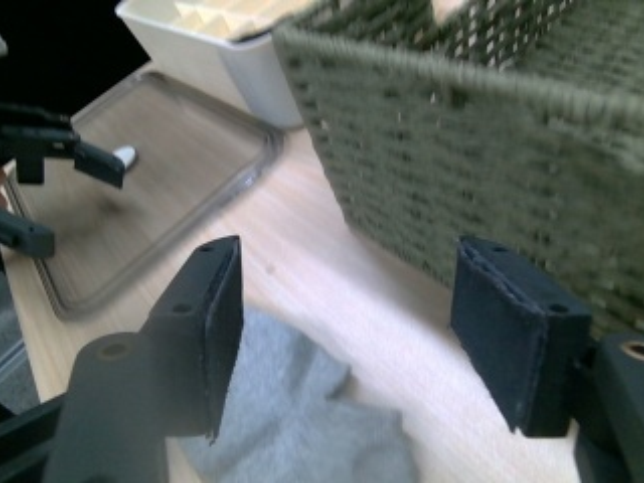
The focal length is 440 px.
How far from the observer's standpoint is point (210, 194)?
317 mm

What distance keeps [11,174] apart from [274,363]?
0.441 m

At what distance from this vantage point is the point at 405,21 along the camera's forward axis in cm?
21.2

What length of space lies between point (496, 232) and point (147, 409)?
13.1 centimetres

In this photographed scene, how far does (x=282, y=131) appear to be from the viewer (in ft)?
1.111

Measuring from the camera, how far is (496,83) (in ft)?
0.364

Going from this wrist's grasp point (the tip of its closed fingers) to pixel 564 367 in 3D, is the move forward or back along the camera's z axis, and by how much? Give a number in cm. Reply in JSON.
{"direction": "back", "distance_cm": 4.2}

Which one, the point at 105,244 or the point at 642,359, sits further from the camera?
the point at 105,244

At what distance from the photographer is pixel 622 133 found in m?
0.094

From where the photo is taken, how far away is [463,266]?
91 millimetres

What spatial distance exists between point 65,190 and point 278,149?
0.739ft

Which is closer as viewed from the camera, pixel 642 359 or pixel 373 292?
pixel 642 359

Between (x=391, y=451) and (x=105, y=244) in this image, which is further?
(x=105, y=244)

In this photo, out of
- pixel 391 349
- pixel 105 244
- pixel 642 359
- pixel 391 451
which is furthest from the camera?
pixel 105 244

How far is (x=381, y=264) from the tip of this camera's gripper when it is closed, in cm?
12.3

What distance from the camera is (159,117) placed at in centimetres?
43.1

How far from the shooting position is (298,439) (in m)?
0.182

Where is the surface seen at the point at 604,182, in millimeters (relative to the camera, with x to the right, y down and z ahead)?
(67, -14, 106)

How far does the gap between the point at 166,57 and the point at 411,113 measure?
37.3 cm

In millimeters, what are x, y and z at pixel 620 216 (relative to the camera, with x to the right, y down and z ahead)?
(73, -6, 109)

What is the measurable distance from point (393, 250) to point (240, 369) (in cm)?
9.8

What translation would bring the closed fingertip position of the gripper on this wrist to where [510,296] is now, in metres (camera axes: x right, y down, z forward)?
(0.027, 0.003, -0.037)

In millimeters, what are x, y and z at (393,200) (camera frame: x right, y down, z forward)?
(31, -18, 195)

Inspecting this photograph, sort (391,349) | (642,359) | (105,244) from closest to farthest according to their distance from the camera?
(642,359)
(391,349)
(105,244)

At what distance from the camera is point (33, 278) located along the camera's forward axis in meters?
0.331

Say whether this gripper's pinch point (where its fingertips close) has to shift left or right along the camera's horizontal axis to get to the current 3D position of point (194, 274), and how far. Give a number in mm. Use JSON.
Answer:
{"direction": "left", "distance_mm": 30}

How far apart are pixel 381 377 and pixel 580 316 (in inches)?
5.40
